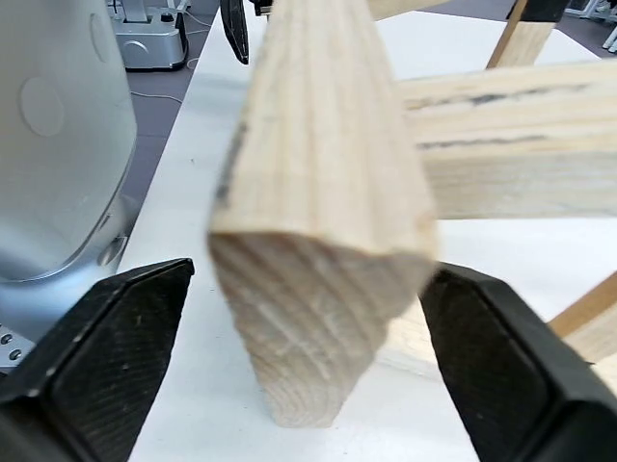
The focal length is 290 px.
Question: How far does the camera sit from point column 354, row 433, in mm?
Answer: 139 mm.

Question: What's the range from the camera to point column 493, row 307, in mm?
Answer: 62 mm.

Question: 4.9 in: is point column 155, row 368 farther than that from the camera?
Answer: No.

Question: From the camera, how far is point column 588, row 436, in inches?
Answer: 2.4 in.

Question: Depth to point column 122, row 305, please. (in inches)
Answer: 2.5 in.

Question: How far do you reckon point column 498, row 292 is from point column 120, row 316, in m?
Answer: 0.082 m.

